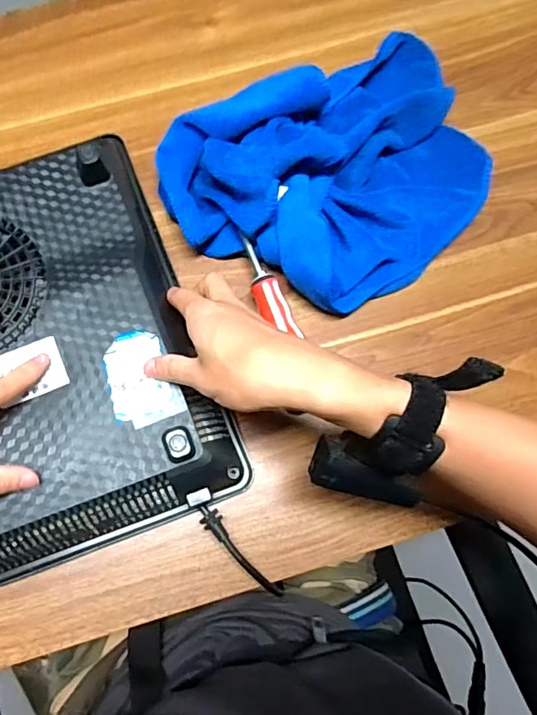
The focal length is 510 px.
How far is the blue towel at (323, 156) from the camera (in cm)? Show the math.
Edge pixels: (172, 219), (453, 90)
Actual span ≈ 27.1 cm
Span in the image = √((453 - 172)² + (219 - 90)²) = 309 px
Distance = focal length · actual span / span in the image = 510 · 27.1 / 309 = 44.7 cm
